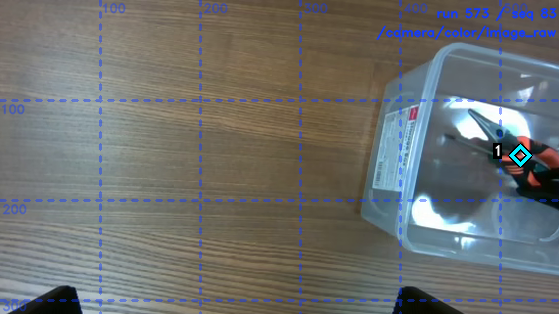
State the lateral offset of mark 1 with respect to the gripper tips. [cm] right 32 centimetres
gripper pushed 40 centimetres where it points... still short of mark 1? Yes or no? no
